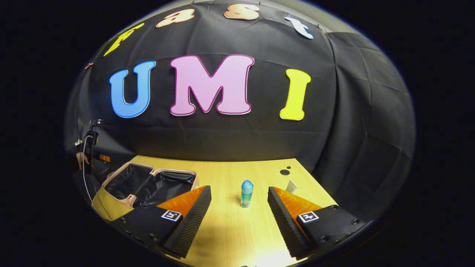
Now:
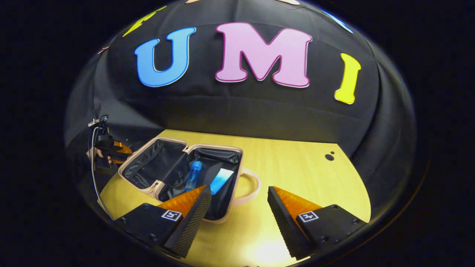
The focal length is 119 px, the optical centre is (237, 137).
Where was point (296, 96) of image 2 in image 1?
[241, 122]
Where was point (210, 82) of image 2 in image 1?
[167, 116]
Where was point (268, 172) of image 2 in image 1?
[222, 192]
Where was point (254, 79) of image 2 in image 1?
[201, 111]
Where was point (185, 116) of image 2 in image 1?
[151, 144]
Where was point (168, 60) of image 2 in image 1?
[134, 93]
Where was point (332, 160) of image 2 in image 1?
[287, 174]
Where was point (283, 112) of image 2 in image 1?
[231, 137]
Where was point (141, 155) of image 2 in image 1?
[118, 175]
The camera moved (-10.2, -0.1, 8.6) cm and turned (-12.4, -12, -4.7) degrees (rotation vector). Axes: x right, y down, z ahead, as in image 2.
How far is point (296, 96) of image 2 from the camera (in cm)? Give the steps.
Same point in image 1: (241, 122)
Lens distortion: too large to triangulate
Depth by eye ≈ 41.8 cm
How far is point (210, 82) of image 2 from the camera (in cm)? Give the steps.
Same point in image 1: (167, 116)
Lens distortion: too large to triangulate
Depth by eye ≈ 40.5 cm
